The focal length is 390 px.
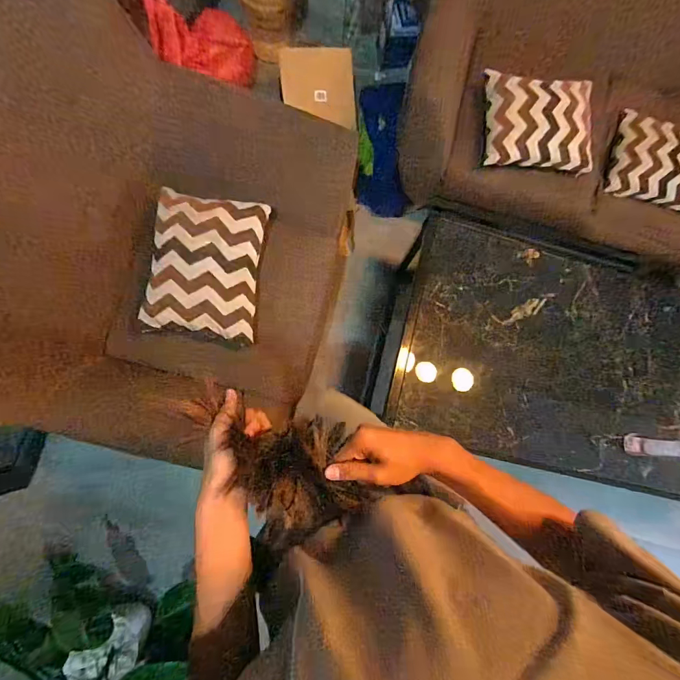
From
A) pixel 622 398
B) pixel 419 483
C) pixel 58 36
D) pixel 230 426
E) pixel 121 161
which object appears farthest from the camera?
pixel 622 398

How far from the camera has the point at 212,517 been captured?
438mm

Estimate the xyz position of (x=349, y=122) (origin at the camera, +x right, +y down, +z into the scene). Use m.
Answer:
(0.040, -0.757, 1.450)

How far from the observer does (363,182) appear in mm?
1526

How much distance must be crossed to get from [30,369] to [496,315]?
108.3 centimetres

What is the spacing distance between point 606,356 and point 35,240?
4.592 ft

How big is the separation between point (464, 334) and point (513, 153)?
0.56 meters

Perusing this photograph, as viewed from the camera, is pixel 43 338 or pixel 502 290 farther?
pixel 502 290

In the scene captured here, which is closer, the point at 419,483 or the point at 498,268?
the point at 419,483

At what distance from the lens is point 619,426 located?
3.442ft

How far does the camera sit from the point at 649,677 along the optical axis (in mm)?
179

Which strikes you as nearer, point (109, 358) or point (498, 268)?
point (109, 358)

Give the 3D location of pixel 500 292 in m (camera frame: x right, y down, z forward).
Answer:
(0.464, -0.133, 1.110)

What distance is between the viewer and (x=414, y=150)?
1374 millimetres

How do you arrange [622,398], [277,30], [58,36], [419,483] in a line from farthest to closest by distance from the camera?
[277,30] → [622,398] → [58,36] → [419,483]

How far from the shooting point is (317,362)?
150.7 centimetres

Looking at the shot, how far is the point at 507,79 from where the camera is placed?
3.755 feet

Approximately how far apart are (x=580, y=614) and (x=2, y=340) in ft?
3.15

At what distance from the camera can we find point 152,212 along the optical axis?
3.374ft

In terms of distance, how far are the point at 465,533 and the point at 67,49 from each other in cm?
105.8

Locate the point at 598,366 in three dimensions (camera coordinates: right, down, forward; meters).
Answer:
(0.749, 0.079, 1.082)

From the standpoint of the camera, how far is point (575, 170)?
116.6cm

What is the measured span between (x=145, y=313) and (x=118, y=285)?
0.289ft
